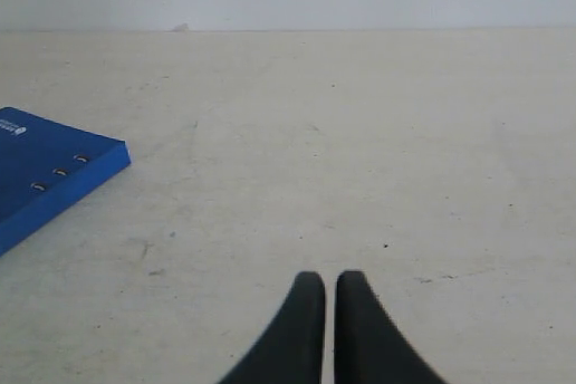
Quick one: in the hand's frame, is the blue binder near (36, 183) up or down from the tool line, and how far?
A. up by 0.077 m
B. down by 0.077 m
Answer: B
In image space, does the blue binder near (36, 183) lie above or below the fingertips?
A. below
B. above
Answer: B
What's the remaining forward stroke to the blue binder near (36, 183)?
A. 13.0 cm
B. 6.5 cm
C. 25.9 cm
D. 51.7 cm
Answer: C
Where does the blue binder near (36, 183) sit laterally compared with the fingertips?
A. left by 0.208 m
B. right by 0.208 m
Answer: A
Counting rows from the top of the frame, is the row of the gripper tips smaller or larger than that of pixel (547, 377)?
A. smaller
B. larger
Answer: A
